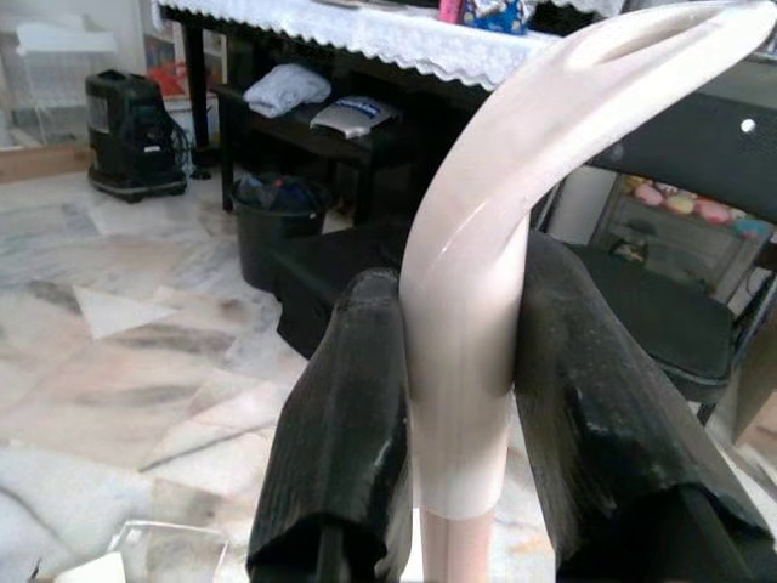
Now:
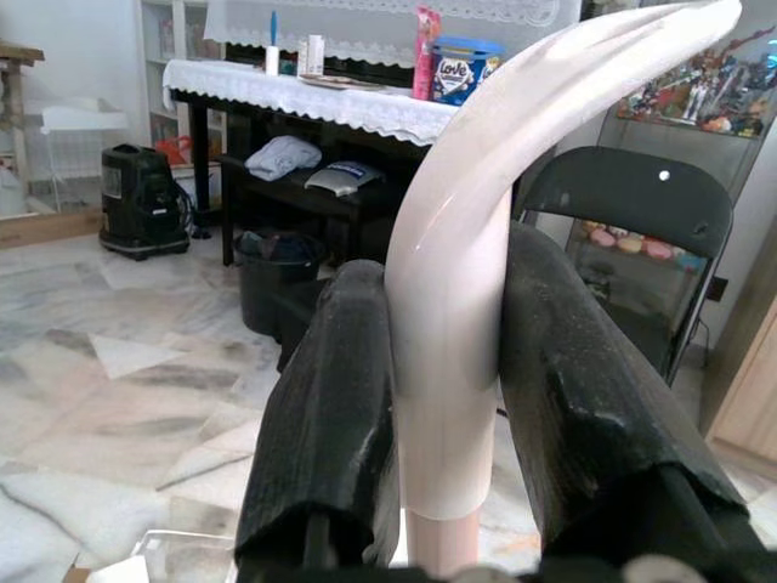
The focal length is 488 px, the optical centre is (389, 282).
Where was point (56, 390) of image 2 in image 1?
[34, 352]
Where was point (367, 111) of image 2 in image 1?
[383, 36]
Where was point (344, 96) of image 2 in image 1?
[356, 17]
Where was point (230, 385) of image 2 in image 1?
[225, 349]
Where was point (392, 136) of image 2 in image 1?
[413, 68]
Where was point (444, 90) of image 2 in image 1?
[477, 11]
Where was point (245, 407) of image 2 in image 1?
[241, 375]
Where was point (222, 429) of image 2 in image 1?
[215, 400]
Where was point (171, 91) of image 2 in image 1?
[161, 8]
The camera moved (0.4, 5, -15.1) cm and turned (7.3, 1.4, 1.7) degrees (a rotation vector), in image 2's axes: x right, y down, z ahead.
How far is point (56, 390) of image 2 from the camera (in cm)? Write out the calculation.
In image 1: (34, 352)
Lens distortion: small
Without the rotation = (34, 352) rotated by (-7.3, -1.4, -1.7) degrees = (8, 430)
Shift in x = 8 - 56 = -48 px
Pixels from centre = 8 - 389 = -381 px
Depth = (focal length * move right - pixels from centre * move ahead) / shift = (488 * 0.4 - (-381) * (-15.1)) / (-48) = (195.2 - 5753.1) / (-48) = -5557.9 / (-48) = 115.8 cm
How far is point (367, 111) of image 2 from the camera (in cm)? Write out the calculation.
In image 1: (383, 36)
Lens distortion: small
Without the rotation = (383, 36) rotated by (-7.3, -1.4, -1.7) degrees = (366, 110)
Shift in x = 366 - 367 = -1 px, too small to triangulate
Estimated depth ≈ 147.5 cm
